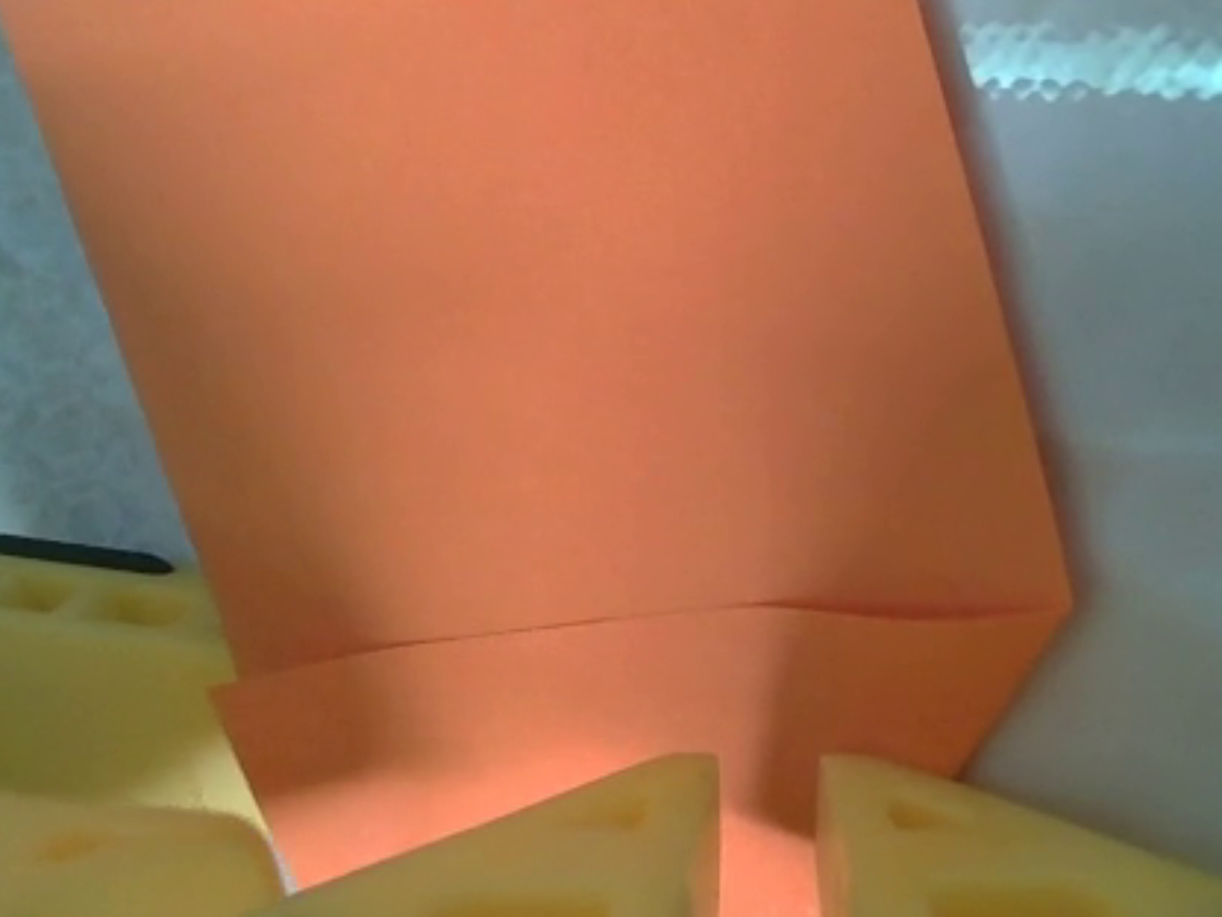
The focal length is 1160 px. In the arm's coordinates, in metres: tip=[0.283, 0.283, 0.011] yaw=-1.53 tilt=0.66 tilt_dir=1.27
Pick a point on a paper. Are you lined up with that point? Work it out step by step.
Paper: at (533, 183)
Spot straight below the gripper: (775, 807)
Offset right in the picture ≈ -0.021 m
Offset up in the picture ≈ 0.050 m
Picture right, in the arm's axes = (cos(yaw), sin(yaw)) = (cos(-1.53), sin(-1.53)) = (0.041, -0.999)
Picture up, in the arm's axes = (-sin(yaw), cos(yaw)) = (0.999, 0.041)
Move = offset right × picture right + offset up × picture up = -0.021 × (0.041, -0.999) + 0.050 × (0.999, 0.041) = (0.049, 0.023) m
Target = tip + move = (0.283, 0.283) + (0.049, 0.023) = (0.332, 0.306) m
Distance to move = √(0.049² + 0.023²) = 0.054 m
Lined up (within 0.02 m)? 0.054 ≥ 0.02, so no
